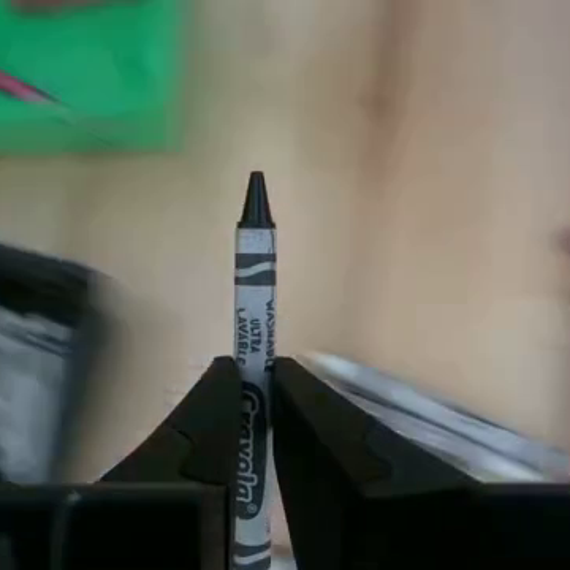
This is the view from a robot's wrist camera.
**Are my fingertips within 35 millimeters of the silvery grey crayon? Yes or no?**
Yes.

